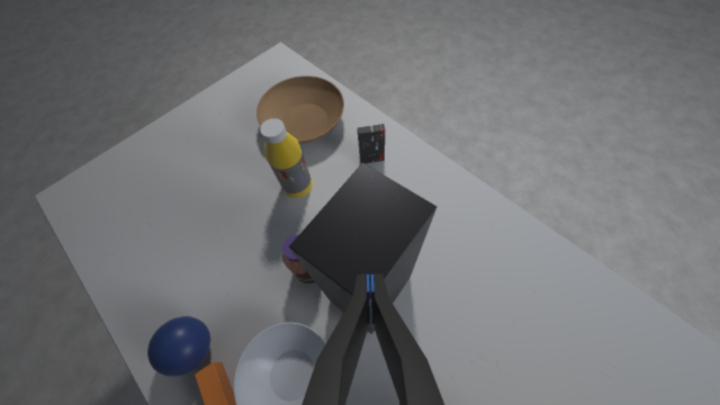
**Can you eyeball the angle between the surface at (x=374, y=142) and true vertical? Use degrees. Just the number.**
0

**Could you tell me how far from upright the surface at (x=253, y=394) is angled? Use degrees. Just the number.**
41

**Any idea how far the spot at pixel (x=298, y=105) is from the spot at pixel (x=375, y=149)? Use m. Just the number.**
0.202

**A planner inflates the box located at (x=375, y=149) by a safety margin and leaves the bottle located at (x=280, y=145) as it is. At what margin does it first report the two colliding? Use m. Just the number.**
0.087

